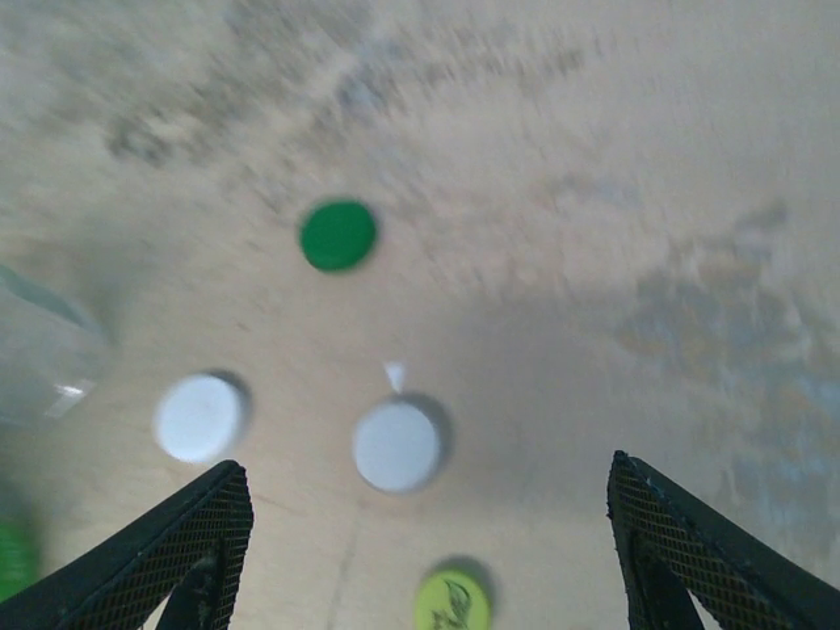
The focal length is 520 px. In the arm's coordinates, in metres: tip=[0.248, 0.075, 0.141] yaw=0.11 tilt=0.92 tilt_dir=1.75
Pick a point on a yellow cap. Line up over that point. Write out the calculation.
Yellow cap: at (453, 603)
Where the gripper would land: (459, 520)
Offset right in the picture ≈ -0.003 m
Offset up in the picture ≈ -0.030 m
Picture right, in the arm's axes = (cos(yaw), sin(yaw)) = (cos(0.11), sin(0.11)) = (0.994, 0.110)
Picture up, in the arm's axes = (-sin(yaw), cos(yaw)) = (-0.110, 0.994)
Move = offset right · picture right + offset up · picture up = -0.003 · (0.994, 0.110) + (-0.030) · (-0.110, 0.994) = (0.000, -0.030) m
Target = tip + move = (0.248, 0.075) + (0.000, -0.030) = (0.248, 0.045) m
Length of the move = √(0.000² + (-0.030)²) = 0.030 m
Lined up before the move (within 0.02 m)? 0.030 ≥ 0.02, so no
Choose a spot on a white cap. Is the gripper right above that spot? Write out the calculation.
White cap: at (200, 419)
Where the gripper would land: (459, 520)
Offset right in the picture ≈ -0.115 m
Offset up in the picture ≈ 0.043 m
Picture right, in the arm's axes = (cos(yaw), sin(yaw)) = (cos(0.11), sin(0.11)) = (0.994, 0.110)
Picture up, in the arm's axes = (-sin(yaw), cos(yaw)) = (-0.110, 0.994)
Move = offset right · picture right + offset up · picture up = -0.115 · (0.994, 0.110) + 0.043 · (-0.110, 0.994) = (-0.119, 0.030) m
Target = tip + move = (0.248, 0.075) + (-0.119, 0.030) = (0.129, 0.105) m
Length of the move = √((-0.119)² + 0.030²) = 0.123 m
Lined up (within 0.02 m)? 0.123 ≥ 0.02, so no
